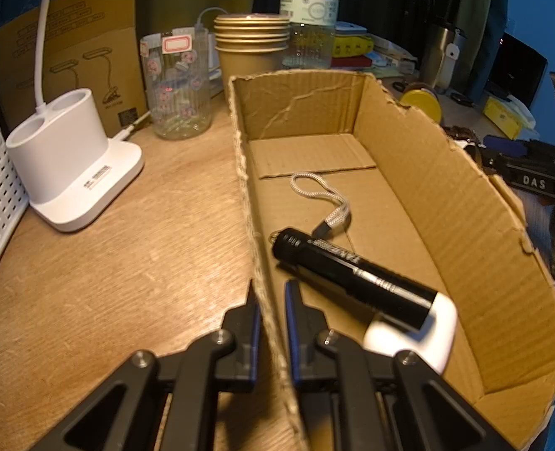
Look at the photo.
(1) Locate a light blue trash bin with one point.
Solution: I don't see the light blue trash bin anywhere in the frame.
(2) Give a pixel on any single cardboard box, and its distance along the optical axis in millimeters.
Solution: column 482, row 226, 110 mm
